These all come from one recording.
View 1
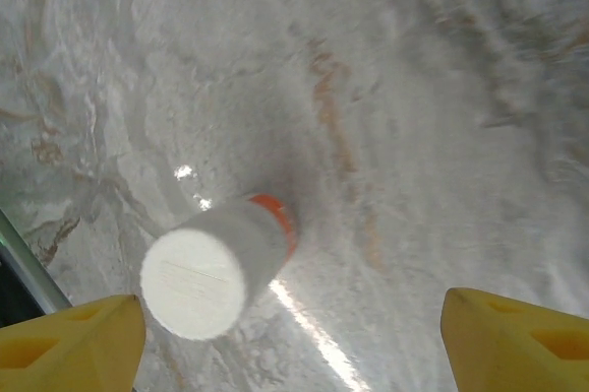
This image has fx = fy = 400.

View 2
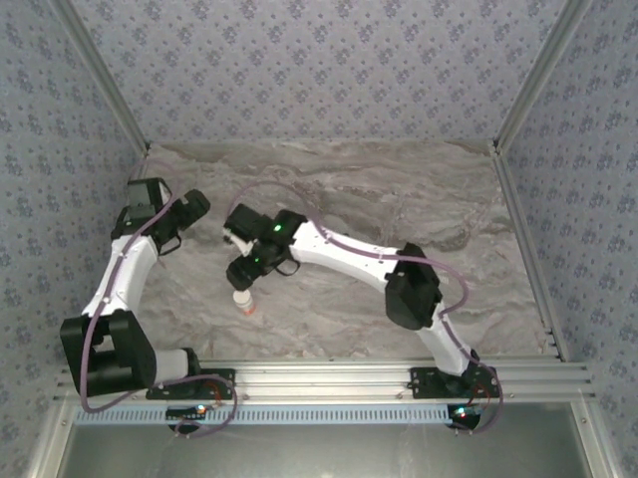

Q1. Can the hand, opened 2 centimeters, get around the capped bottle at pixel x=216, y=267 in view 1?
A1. no

